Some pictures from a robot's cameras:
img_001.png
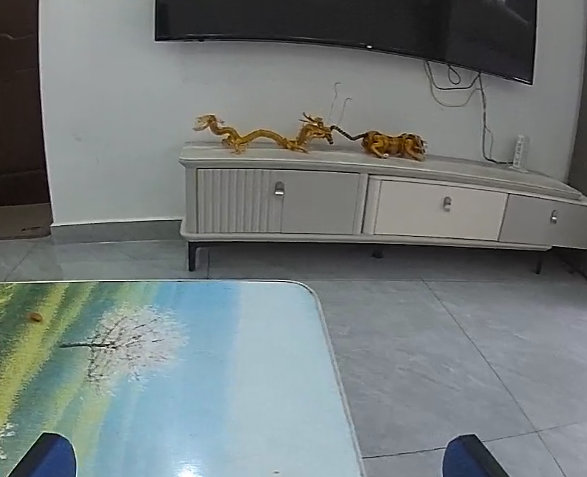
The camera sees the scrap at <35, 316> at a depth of 0.41 m.
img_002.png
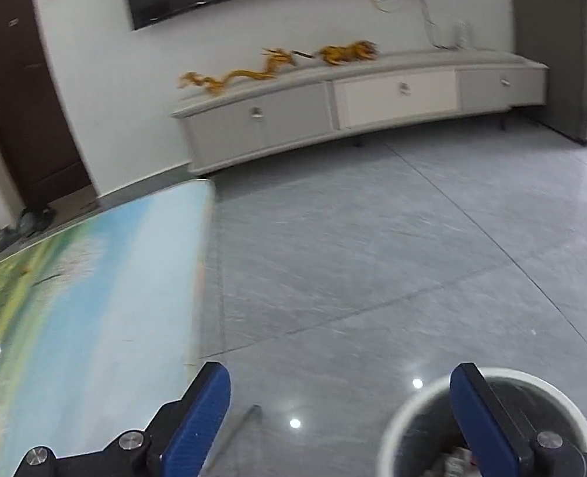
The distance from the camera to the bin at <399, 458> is 0.33 m.
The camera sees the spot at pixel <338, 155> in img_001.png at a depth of 1.59 m.
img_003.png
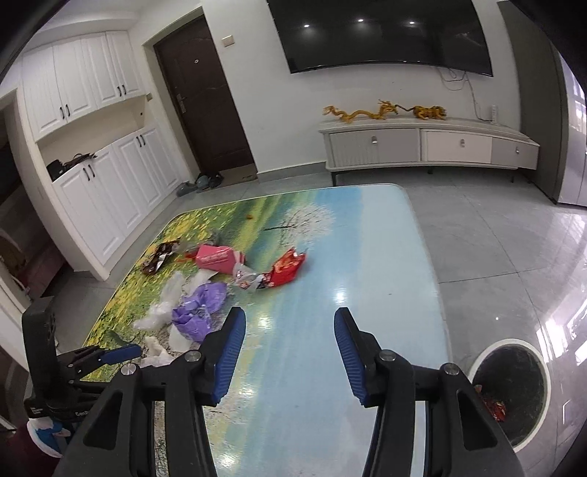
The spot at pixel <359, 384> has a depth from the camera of 0.07 m.
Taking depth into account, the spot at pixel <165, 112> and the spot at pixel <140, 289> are 2.44 m apart.
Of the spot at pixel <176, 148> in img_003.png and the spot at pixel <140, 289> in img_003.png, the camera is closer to the spot at pixel <140, 289> in img_003.png.
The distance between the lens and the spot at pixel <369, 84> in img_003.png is 1.13 m.
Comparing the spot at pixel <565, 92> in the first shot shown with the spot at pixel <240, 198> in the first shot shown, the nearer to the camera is the spot at pixel <240, 198> in the first shot shown.
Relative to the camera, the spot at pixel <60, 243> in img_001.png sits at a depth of 1.73 m.
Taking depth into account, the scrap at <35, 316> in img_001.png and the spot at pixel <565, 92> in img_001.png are 2.29 m apart.
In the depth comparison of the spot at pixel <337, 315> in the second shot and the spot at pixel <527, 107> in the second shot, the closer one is the spot at pixel <337, 315> in the second shot.
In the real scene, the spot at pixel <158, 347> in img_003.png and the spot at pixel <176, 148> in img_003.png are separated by 2.54 m, point to point.
